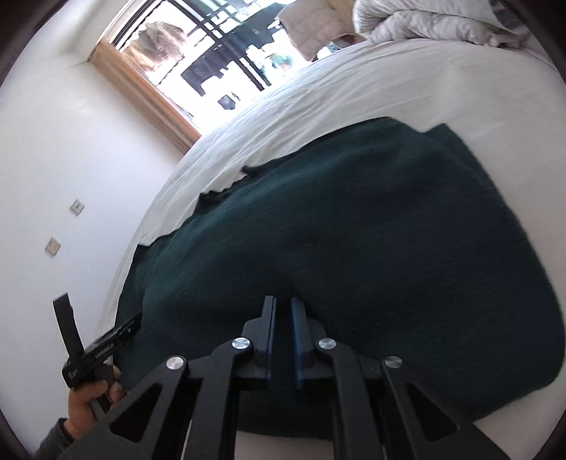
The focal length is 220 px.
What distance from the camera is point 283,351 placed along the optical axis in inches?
4.14

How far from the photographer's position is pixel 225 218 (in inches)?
7.40

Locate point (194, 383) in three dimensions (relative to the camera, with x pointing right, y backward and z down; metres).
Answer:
(-0.032, -0.060, 0.048)

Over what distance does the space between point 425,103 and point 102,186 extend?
201.3cm

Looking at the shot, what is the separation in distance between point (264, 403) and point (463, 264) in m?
0.122

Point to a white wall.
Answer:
(53,159)

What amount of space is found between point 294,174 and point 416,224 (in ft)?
0.363

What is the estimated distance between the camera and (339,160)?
0.502 ft

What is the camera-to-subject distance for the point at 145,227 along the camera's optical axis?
542 millimetres

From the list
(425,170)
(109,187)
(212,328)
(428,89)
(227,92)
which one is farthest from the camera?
(227,92)

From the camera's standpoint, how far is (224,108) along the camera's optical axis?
2921 mm

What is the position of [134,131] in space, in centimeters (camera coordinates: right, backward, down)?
(-156.4, -162.9, -119.4)

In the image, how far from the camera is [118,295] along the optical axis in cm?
38.9

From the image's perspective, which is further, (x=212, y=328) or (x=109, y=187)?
(x=109, y=187)

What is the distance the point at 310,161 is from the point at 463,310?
0.160 meters

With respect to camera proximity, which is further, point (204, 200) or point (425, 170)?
point (204, 200)

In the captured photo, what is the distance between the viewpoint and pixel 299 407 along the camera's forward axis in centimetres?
8.7

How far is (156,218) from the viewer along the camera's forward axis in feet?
1.660
